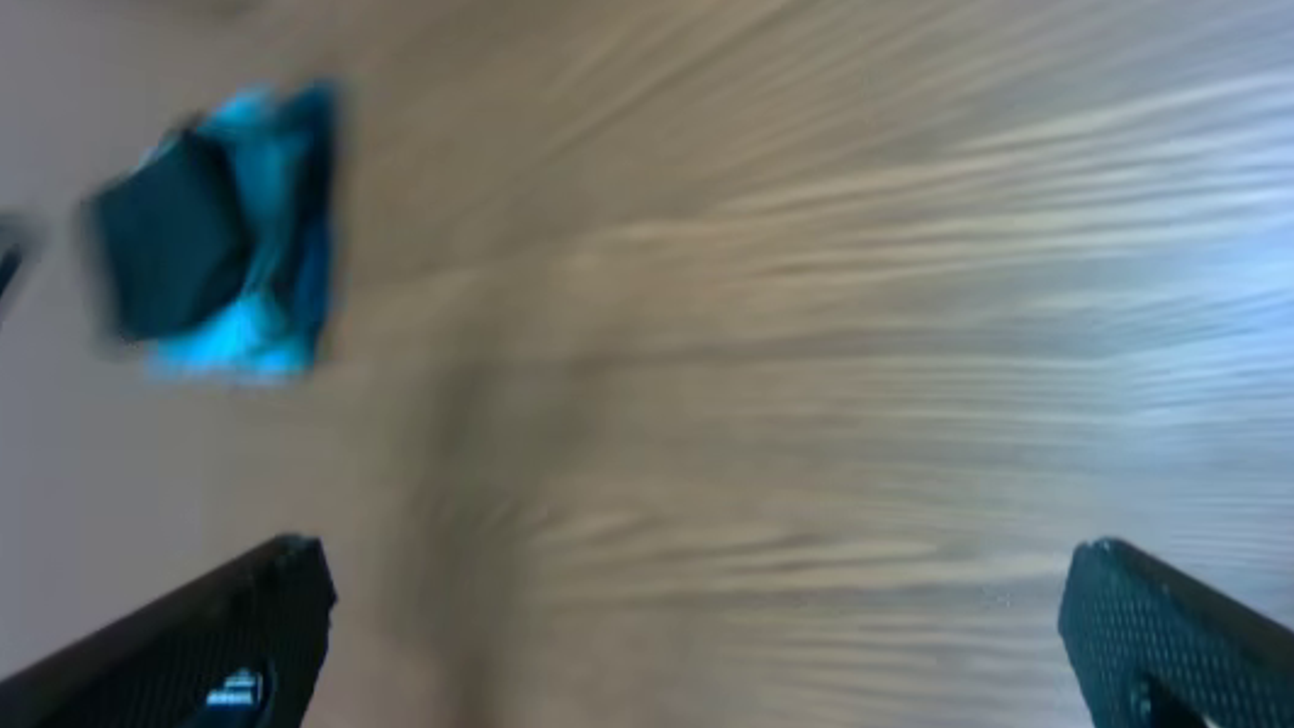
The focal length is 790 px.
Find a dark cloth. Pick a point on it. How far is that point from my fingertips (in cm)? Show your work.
Where the fingertips would meet: pixel (694, 579), depth ≈ 9.5 cm
Dark cloth: pixel (171, 230), depth ≈ 70.3 cm
Ahead = object depth - fingertip depth = 70.3 - 9.5 = 60.8 cm
Right of the fingertips ≈ -47.1 cm
Down from the fingertips ≈ -8.8 cm
Total distance = sqrt(ahead^2 + right^2 + down^2) = sqrt(60.8^2 + (-47.1)^2 + (-8.8)^2) = 77.4 cm
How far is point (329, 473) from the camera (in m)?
0.705
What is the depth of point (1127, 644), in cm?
8.2
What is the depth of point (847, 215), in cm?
36.3
